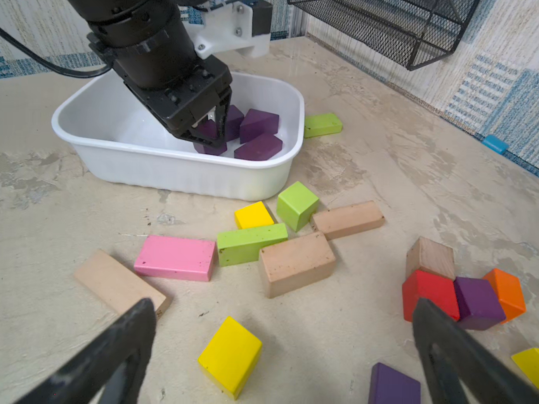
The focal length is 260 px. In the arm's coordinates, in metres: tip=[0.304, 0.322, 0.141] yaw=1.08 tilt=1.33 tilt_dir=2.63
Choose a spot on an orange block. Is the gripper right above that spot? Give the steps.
Orange block: at (507, 290)
Going straight down, the gripper lands at: (264, 401)
Gap right in the image ≈ 0.196 m
Gap up in the image ≈ 0.068 m
Image right, in the arm's axes = (cos(yaw), sin(yaw)) = (cos(1.08), sin(1.08)) = (0.471, 0.882)
Image up, in the arm's axes = (-sin(yaw), cos(yaw)) = (-0.882, 0.471)
Move = gap right × image right + gap up × image up = 0.196 × (0.471, 0.882) + 0.068 × (-0.882, 0.471) = (0.032, 0.205) m
Target = tip + move = (0.304, 0.322) + (0.032, 0.205) = (0.336, 0.527) m
Distance to move = √(0.032² + 0.205²) = 0.207 m
Lined up (within 0.02 m)? 0.207 ≥ 0.02, so no
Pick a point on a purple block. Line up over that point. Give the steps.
Purple block: at (392, 384)
Going straight down, the gripper lands at: (264, 401)
Gap right in the image ≈ 0.085 m
Gap up in the image ≈ 0.008 m
Image right, in the arm's axes = (cos(yaw), sin(yaw)) = (cos(1.08), sin(1.08)) = (0.471, 0.882)
Image up, in the arm's axes = (-sin(yaw), cos(yaw)) = (-0.882, 0.471)
Move = gap right × image right + gap up × image up = 0.085 × (0.471, 0.882) + 0.008 × (-0.882, 0.471) = (0.033, 0.079) m
Target = tip + move = (0.304, 0.322) + (0.033, 0.079) = (0.337, 0.401) m
Distance to move = √(0.033² + 0.079²) = 0.086 m
Lined up before the move (within 0.02 m)? 0.086 ≥ 0.02, so no
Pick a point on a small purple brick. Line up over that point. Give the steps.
Small purple brick: at (476, 303)
Going straight down, the gripper lands at: (264, 401)
Gap right in the image ≈ 0.163 m
Gap up in the image ≈ 0.056 m
Image right, in the arm's axes = (cos(yaw), sin(yaw)) = (cos(1.08), sin(1.08)) = (0.471, 0.882)
Image up, in the arm's axes = (-sin(yaw), cos(yaw)) = (-0.882, 0.471)
Move = gap right × image right + gap up × image up = 0.163 × (0.471, 0.882) + 0.056 × (-0.882, 0.471) = (0.027, 0.170) m
Target = tip + move = (0.304, 0.322) + (0.027, 0.170) = (0.331, 0.492) m
Distance to move = √(0.027² + 0.170²) = 0.172 m
Lined up before the move (within 0.02 m)? 0.172 ≥ 0.02, so no
